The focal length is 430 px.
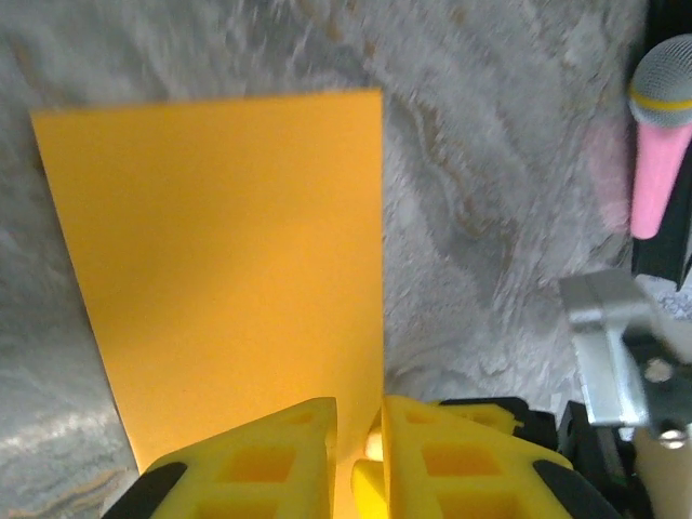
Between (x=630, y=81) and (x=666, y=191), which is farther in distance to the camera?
(x=666, y=191)

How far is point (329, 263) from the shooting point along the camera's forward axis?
5.68 inches

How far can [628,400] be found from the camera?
118 mm

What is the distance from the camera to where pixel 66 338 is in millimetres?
95

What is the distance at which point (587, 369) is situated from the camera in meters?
0.122

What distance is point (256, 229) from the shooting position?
0.121m

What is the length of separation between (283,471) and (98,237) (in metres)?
0.065

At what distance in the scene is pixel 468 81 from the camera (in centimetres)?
17.0

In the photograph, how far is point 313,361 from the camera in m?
0.152

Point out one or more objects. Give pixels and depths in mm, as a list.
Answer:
- sheet [216, 270]: 116 mm

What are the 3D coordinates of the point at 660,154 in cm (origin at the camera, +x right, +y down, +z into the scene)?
(22.8, -7.8, 31.0)

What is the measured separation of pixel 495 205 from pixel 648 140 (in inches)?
7.27

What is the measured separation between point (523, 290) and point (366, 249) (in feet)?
0.494

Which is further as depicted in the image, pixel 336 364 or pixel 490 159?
pixel 490 159

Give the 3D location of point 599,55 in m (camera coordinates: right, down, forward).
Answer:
(0.147, -0.121, 0.249)

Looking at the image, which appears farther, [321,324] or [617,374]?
[321,324]

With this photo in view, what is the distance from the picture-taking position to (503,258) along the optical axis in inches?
9.18

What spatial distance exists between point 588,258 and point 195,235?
32.2cm
